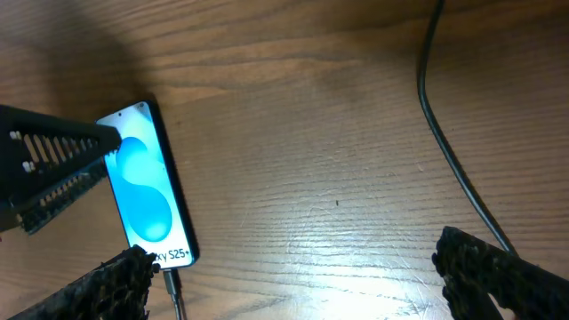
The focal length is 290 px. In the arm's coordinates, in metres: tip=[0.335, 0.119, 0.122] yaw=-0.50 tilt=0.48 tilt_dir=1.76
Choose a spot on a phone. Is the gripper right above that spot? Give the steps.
Phone: at (140, 168)
Spot straight below the gripper: (337, 195)
Gap right in the image ≈ -0.180 m
Gap up in the image ≈ 0.014 m
Image right, in the arm's axes = (cos(yaw), sin(yaw)) = (cos(-0.50), sin(-0.50)) = (0.878, -0.479)
Image up, in the arm's axes = (-sin(yaw), cos(yaw)) = (0.479, 0.878)
Move = gap right × image right + gap up × image up = -0.180 × (0.878, -0.479) + 0.014 × (0.479, 0.878) = (-0.151, 0.099) m
Target = tip + move = (0.335, 0.119) + (-0.151, 0.099) = (0.184, 0.218) m
Length of the move = √((-0.151)² + 0.099²) = 0.181 m
Lined up (within 0.02 m)? 0.181 ≥ 0.02, so no
